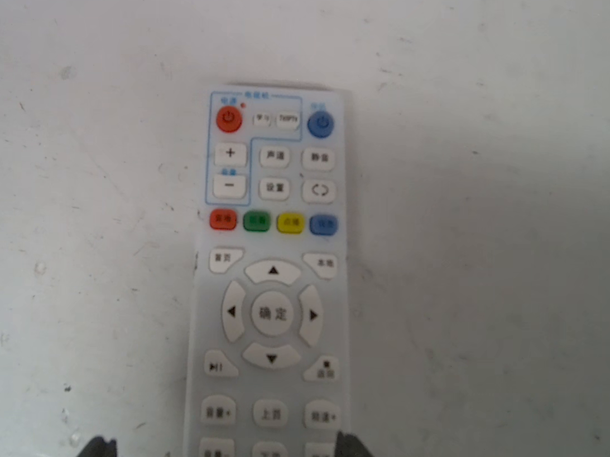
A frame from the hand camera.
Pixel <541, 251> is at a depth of 16 centimetres.
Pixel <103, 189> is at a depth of 12 centimetres.
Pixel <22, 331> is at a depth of 11 centimetres.
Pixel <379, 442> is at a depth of 13 centimetres.
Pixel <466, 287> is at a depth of 15 centimetres.
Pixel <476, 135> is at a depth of 16 centimetres.
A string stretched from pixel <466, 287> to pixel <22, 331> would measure 16 centimetres.
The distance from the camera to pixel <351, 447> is 9 centimetres.
